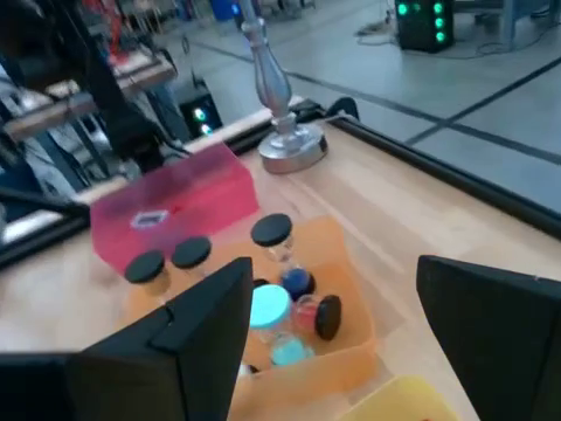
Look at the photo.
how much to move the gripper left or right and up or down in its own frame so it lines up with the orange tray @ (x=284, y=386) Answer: left 2.8 centimeters and down 20.6 centimeters
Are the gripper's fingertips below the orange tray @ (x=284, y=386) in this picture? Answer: no
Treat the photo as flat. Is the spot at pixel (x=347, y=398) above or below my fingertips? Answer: below
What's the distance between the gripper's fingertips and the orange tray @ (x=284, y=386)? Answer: around 26.1 centimeters
